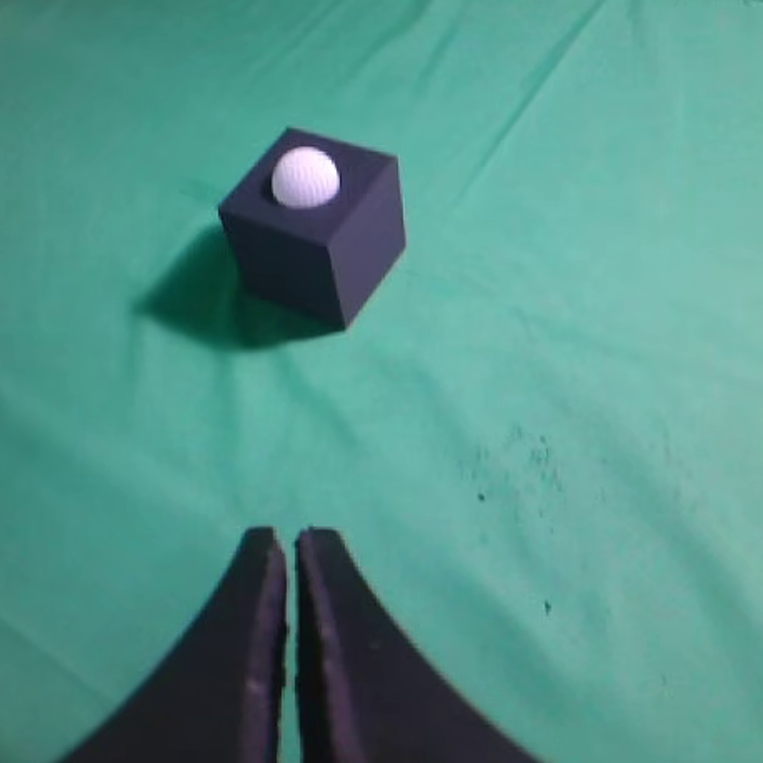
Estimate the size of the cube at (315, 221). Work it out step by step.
Actual span ≈ 11.3 cm
Edges: (236, 188), (397, 256)
Apparent span = √((397 − 236)² + (256 − 188)²) = 175 px
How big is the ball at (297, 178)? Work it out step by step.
Actual span ≈ 3.8 cm
Edges: (272, 178), (339, 178)
Apparent span = 339 − 272 = 67 px
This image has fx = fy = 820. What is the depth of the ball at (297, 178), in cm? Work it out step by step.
Distance = focal length × actual span / apparent span = 820 × 3.8 / 67 = 46.5 cm
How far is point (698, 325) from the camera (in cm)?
46.4
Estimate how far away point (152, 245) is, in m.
0.593
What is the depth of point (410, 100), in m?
0.629
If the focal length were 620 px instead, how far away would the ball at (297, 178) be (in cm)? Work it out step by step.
Distance = focal length × actual span / apparent span = 620 × 3.8 / 67 = 35.2 cm
